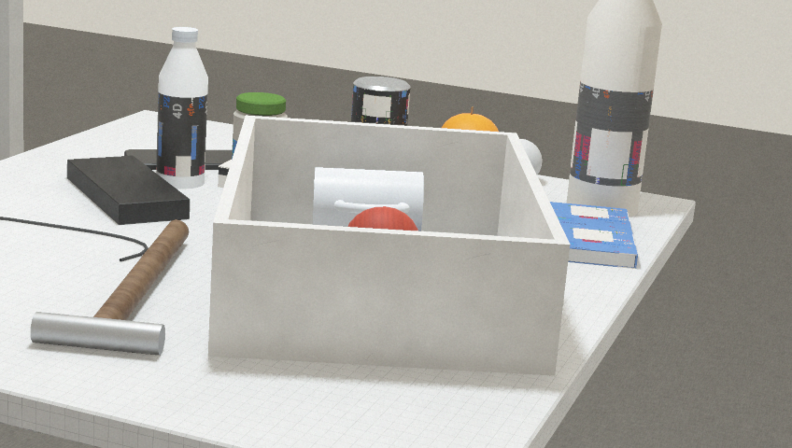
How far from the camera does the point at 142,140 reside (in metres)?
1.914

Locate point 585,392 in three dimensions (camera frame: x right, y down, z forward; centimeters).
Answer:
(41.7, 37.2, 315.9)

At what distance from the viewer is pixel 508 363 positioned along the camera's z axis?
1.239 metres

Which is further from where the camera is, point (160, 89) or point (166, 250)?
point (160, 89)

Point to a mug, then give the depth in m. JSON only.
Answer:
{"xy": [364, 193], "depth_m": 1.481}

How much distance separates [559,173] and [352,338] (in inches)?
150.25

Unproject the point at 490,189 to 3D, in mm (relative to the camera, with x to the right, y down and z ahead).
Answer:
(106, -39, 1596)

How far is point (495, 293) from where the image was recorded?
1219 millimetres

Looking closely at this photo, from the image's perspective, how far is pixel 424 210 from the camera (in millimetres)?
1601

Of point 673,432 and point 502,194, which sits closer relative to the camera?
point 502,194

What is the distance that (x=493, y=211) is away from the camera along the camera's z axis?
1.604 meters

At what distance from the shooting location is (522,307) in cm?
122.4

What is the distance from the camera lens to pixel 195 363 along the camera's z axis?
1.210m

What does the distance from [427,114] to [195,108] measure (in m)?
4.063

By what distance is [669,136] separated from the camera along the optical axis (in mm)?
5661

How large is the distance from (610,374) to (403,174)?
1.873m

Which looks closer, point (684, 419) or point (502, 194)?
point (502, 194)

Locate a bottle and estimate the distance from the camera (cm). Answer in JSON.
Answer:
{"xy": [182, 113], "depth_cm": 168.1}

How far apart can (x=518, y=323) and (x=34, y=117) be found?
166.67 inches
